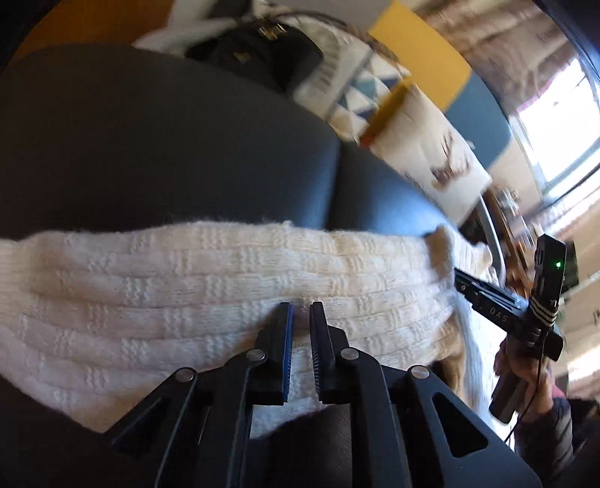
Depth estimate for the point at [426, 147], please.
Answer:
Roughly 58.1 cm
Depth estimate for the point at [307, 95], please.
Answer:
Roughly 55.0 cm
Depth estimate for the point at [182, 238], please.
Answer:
Roughly 10.9 cm
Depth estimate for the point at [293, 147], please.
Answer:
Roughly 20.3 cm
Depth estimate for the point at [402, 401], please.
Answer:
Roughly 6.0 cm
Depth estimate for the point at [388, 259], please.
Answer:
Roughly 16.5 cm
